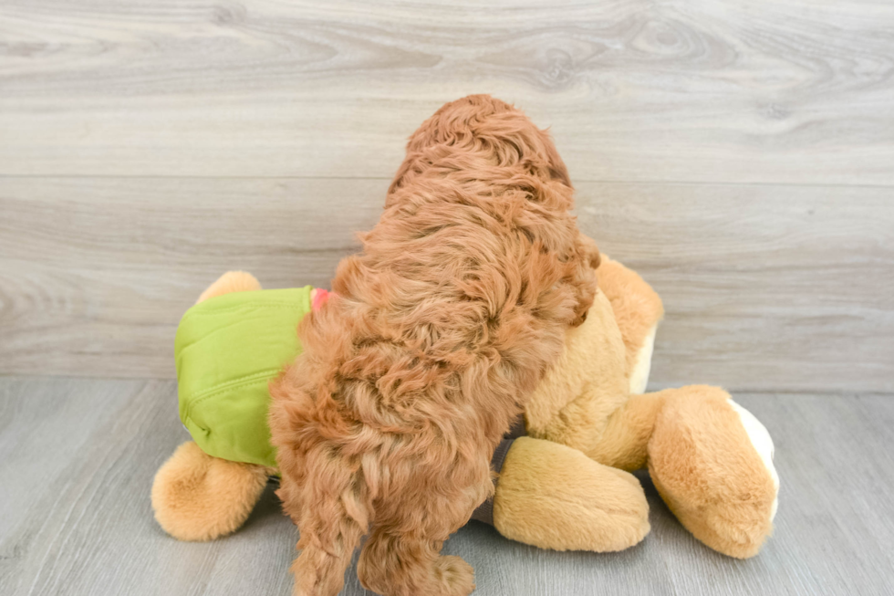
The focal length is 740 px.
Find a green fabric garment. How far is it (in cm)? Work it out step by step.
Pixel: (236, 368)
Edges: (214, 455), (256, 291)
Size in pixels = sqrt((256 - 214)**2 + (455 - 291)**2) = 169 px
Real size ~ 11.8 cm
Depth = focal length * real size / size in pixels = 740 * 11.8 / 169 = 51.7 cm
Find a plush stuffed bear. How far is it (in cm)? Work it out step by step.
Pixel: (535, 465)
Edges: (184, 410), (768, 455)
Size in pixels = sqrt((768 - 184)**2 + (455 - 410)**2) = 586 px
Real size ~ 41.6 cm
Depth = focal length * real size / size in pixels = 740 * 41.6 / 586 = 52.5 cm
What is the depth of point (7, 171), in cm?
67.2
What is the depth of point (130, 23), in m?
0.62
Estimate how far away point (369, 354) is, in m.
0.41
